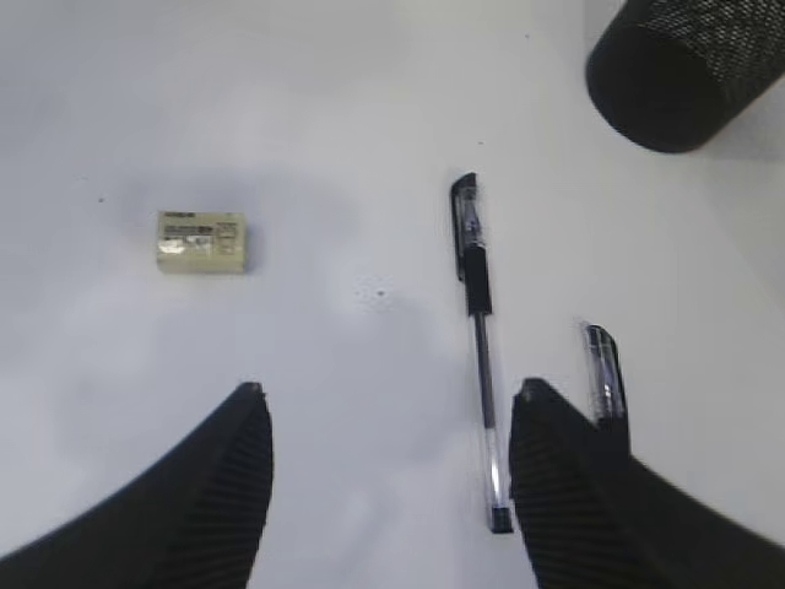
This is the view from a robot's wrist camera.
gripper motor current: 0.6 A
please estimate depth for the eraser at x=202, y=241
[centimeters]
Approx. 23 cm.

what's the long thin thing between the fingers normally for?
Writing

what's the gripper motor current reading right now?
The gripper motor current is 0.6 A.

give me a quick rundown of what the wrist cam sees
A white tabletop with two black-capped pens on the right and a small pale yellow block with dark printing on the left. A black mesh cup is in the top right corner. The two dark gripper fingers come in from the bottom edge.

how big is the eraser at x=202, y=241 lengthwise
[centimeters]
Approx. 3 cm.

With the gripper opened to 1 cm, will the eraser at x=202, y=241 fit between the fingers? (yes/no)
No.

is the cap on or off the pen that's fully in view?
Cap on

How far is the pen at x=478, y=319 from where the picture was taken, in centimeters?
Approx. 25 cm.

